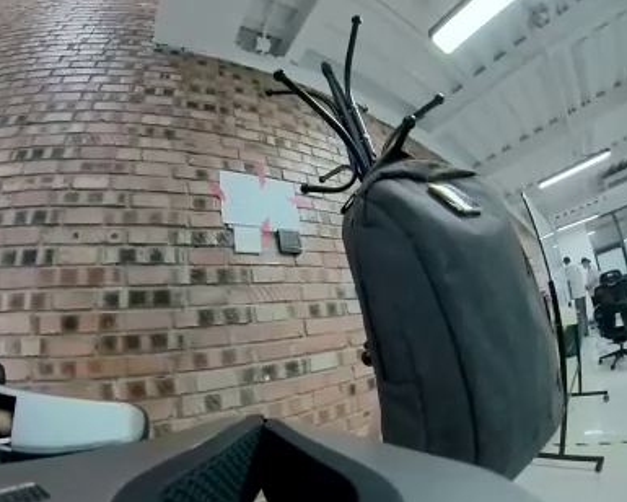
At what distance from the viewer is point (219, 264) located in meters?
0.70

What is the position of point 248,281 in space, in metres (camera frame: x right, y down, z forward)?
(-0.200, 0.090, 0.733)

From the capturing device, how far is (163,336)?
20.93 inches

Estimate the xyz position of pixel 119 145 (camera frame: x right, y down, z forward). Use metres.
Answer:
(-0.612, -0.378, 0.643)

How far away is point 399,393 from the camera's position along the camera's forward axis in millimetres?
219

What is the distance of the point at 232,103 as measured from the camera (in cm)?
98.8

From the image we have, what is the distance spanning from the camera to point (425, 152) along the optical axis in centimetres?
197.7

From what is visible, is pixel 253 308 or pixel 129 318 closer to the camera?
pixel 129 318

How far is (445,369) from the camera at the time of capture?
19.8 cm

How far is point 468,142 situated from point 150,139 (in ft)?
10.08

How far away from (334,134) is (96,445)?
1436 mm

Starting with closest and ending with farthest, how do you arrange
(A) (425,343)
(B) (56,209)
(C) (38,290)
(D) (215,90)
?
(A) (425,343) → (C) (38,290) → (B) (56,209) → (D) (215,90)

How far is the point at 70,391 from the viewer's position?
1.123 ft

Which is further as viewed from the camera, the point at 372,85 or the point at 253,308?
the point at 372,85

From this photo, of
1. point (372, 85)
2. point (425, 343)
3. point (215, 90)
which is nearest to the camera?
point (425, 343)

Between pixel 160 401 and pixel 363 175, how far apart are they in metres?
0.70

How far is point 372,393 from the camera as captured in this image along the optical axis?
0.86 m

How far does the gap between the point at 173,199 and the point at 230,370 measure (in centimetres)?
55.0

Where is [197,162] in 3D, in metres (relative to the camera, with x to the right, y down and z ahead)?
(-0.386, -0.321, 0.784)

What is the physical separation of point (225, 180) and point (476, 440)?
0.90 meters

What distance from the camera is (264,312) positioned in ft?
2.38

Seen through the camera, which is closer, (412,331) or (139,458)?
(139,458)

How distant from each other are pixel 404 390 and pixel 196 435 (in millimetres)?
211
